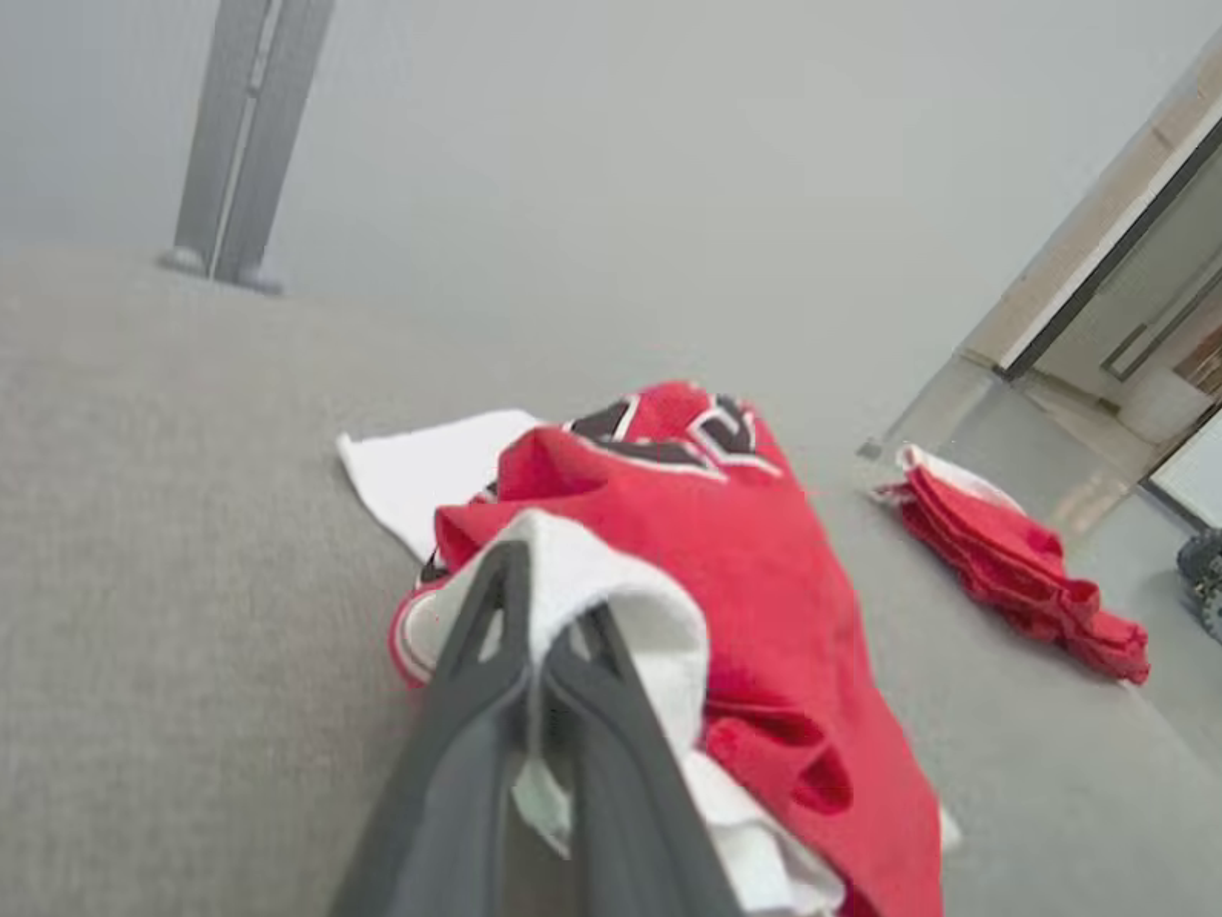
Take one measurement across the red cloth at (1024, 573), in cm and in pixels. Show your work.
True span ~ 17.6 cm
Endpoints: (908, 494), (1146, 656)
Span in pixels = sqrt((1146 - 908)**2 + (656 - 494)**2) = 288 px
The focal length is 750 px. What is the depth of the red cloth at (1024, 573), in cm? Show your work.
Distance from the camera = focal length * true span / span in pixels = 750 * 17.6 / 288 = 45.8 cm
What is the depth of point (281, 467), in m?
0.269
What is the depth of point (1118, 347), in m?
4.096
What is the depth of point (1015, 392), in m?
3.896
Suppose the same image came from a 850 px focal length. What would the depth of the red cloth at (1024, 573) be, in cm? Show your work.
Distance from the camera = focal length * true span / span in pixels = 850 * 17.6 / 288 = 51.9 cm
